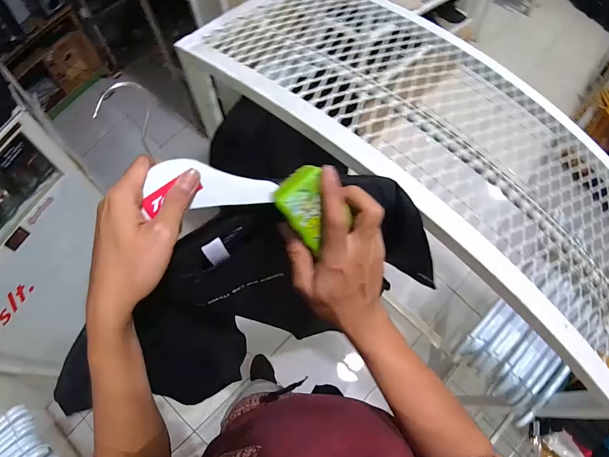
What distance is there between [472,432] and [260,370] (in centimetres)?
115.2

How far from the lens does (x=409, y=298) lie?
5.121ft

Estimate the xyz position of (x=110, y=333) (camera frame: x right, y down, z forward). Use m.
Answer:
(-0.156, 0.080, 0.257)

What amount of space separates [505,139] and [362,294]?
1.209ft

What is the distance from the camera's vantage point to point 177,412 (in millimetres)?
1276

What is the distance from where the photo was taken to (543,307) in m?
0.401

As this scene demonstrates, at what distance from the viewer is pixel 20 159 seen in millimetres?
666

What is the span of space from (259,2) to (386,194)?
1.772ft

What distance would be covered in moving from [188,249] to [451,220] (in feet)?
1.049

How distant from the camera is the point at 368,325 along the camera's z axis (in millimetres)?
368

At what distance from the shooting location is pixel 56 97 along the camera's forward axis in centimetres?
179.9

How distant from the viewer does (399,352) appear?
370mm

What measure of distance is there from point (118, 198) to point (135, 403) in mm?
186

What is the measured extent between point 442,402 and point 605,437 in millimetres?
892

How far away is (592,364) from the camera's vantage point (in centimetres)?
36.4

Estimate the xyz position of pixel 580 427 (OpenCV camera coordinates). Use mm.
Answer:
(801, 527, 707)

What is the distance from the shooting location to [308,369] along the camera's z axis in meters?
1.489

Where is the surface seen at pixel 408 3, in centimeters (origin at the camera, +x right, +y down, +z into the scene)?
(33.5, -73.9, 99.4)
